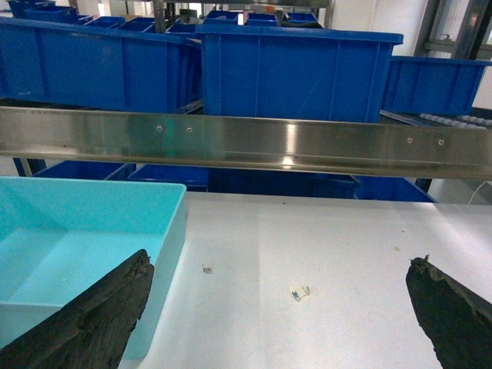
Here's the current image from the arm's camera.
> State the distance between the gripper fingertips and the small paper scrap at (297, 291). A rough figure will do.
37 cm.
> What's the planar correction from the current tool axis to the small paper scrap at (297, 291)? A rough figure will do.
Right: 5 cm / down: 28 cm.
